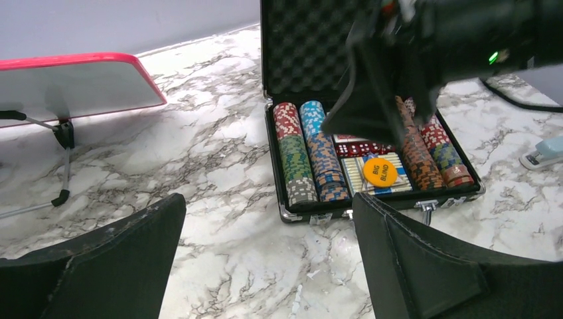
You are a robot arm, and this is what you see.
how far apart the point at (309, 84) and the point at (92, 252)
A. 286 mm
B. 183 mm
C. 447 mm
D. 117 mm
C
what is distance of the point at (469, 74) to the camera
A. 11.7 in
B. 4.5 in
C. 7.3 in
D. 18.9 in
C
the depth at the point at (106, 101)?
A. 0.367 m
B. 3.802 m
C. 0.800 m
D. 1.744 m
A
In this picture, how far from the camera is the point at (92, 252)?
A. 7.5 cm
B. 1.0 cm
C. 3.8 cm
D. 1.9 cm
A
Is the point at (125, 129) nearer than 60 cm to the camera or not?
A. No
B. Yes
B
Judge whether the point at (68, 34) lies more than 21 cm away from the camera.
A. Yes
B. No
A
